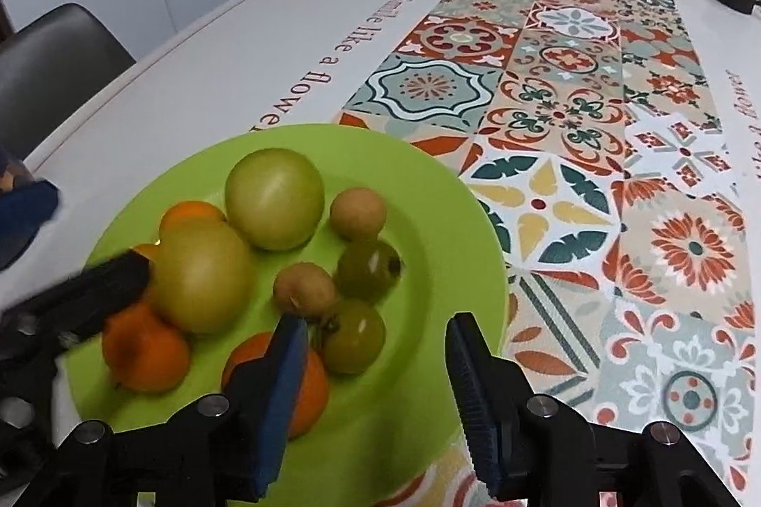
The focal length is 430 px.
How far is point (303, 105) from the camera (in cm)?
31.6
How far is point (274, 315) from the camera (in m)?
0.193
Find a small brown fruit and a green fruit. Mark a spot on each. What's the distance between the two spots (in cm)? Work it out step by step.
Small brown fruit: pixel (356, 209), depth ≈ 20.3 cm
Green fruit: pixel (274, 190), depth ≈ 19.1 cm
Offset across the image ≈ 3.7 cm
Depth offset = 20.3 - 19.1 = 1.2 cm
Distance = √(offset across the image² + depth offset²) = √(3.7² + 1.2²) = 3.9 cm
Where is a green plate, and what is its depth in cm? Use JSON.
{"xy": [387, 423], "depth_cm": 14.5}
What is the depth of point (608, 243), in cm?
20.6
